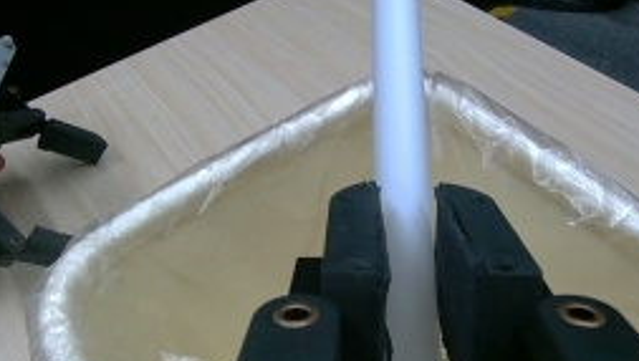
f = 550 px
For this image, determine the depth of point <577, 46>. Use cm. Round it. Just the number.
144
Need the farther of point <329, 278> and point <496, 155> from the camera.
point <496, 155>
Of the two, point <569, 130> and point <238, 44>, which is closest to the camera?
point <569, 130>
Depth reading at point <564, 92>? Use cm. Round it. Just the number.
42
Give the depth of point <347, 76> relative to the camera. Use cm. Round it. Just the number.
45
